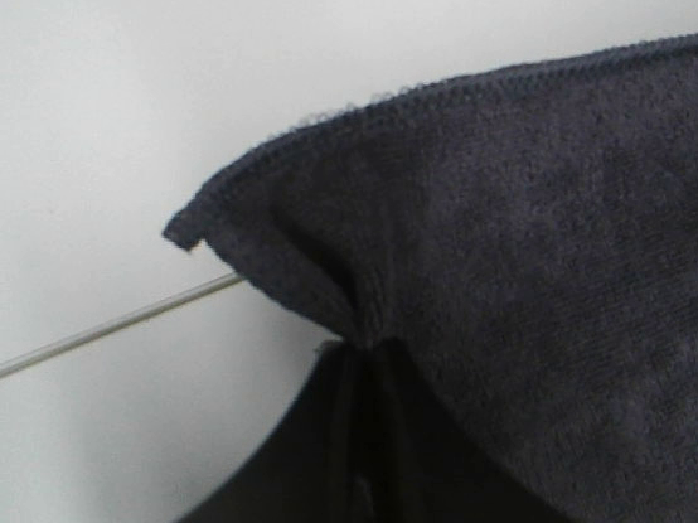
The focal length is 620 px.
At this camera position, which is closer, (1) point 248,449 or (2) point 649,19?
(1) point 248,449

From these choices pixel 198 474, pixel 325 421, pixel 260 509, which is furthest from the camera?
pixel 198 474

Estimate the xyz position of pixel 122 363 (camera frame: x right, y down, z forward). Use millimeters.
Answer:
(-74, 33, 210)

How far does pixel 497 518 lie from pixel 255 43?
0.227 metres

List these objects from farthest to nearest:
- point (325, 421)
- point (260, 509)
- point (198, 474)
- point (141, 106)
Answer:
point (141, 106) → point (198, 474) → point (325, 421) → point (260, 509)

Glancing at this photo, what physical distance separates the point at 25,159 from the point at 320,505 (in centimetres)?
21.3

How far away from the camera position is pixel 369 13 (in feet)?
0.850

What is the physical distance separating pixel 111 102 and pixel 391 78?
0.111m

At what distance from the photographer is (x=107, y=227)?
0.740ft

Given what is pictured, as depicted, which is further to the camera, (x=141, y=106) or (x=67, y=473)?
(x=141, y=106)

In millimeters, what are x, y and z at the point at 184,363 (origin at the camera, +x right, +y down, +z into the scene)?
(-54, 34, 210)

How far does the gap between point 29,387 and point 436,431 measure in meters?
0.168

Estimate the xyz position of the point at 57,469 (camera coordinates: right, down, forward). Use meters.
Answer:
(-0.089, 0.064, 0.199)

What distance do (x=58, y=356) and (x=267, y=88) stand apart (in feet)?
0.404

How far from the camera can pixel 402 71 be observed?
0.249 meters

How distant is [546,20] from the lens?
0.258 meters

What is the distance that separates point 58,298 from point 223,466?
0.265 feet

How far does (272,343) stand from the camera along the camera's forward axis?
0.212 m

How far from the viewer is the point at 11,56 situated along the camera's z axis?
24.9 cm

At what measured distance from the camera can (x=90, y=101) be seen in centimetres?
24.3

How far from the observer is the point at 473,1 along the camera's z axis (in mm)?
261

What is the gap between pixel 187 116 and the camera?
0.241m

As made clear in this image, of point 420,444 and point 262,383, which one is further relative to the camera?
point 262,383
